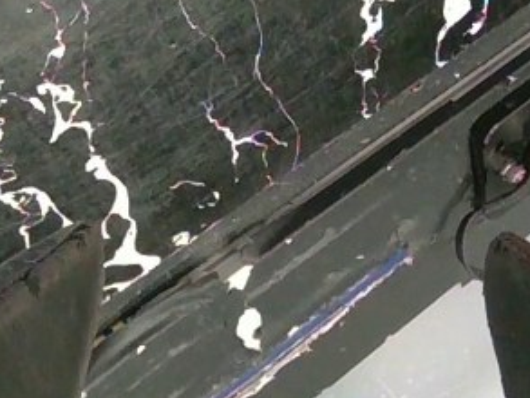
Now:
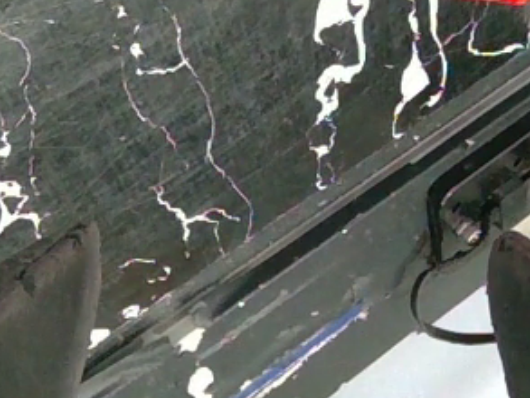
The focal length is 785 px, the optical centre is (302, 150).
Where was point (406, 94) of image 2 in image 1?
[448, 19]
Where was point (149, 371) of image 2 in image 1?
[198, 308]
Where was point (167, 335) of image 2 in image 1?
[215, 271]
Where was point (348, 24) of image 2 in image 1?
out of view
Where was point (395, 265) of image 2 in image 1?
[439, 207]
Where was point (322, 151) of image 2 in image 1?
[367, 75]
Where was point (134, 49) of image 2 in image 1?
out of view
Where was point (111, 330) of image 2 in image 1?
[161, 257]
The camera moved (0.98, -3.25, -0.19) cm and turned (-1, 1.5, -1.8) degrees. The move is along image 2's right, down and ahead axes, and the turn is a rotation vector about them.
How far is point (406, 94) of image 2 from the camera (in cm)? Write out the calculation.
Match in image 1: (448, 19)
Lens distortion: small
With the camera's turn undone = (448, 19) rotated by (1, -1.5, 1.8) degrees = (431, 10)
Parallax in y = 10 − 94 = -84 px
Pixels from centre = 10 − 150 = -140 px
Depth = (focal length × move down − pixels from centre × move ahead) / parallax = (785 × (-3.25) − (-140) × (-0.19)) / (-84) = (-2551.25 − 26.6) / (-84) = -2577.85 / (-84) = 30.7 cm
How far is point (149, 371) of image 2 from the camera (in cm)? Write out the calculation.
Match in image 1: (198, 308)
Lens distortion: small
With the camera's turn undone = (198, 308) rotated by (1, -1.5, 1.8) degrees = (173, 291)
Parallax in y = 291 − 371 = -80 px
Pixels from centre = 291 − 150 = 141 px
Depth = (focal length × move down − pixels from centre × move ahead) / parallax = (785 × (-3.25) − 141 × (-0.19)) / (-80) = (-2551.25 − (-26.79)) / (-80) = -2524.46 / (-80) = 31.6 cm
